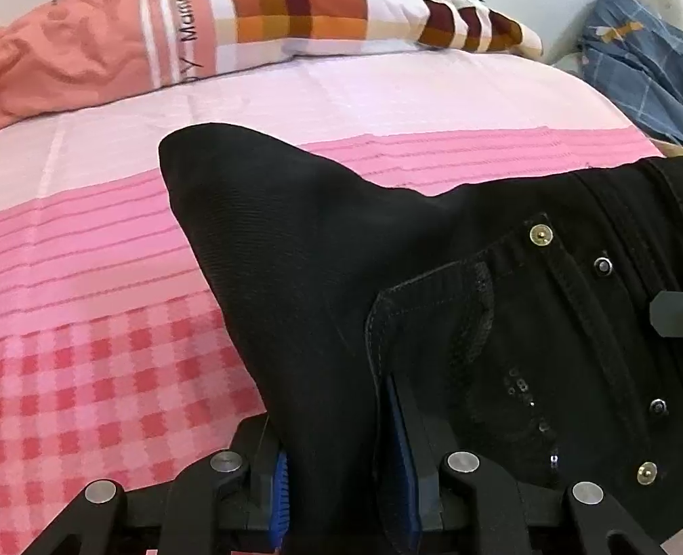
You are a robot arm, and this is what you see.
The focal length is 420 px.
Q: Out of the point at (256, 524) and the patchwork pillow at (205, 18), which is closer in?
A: The point at (256, 524).
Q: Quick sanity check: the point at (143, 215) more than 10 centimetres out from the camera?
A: Yes.
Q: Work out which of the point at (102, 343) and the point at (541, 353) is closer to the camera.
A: The point at (541, 353).
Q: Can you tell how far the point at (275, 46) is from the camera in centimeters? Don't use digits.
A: Forty-one centimetres.
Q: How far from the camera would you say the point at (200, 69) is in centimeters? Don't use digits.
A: Thirty-nine centimetres.
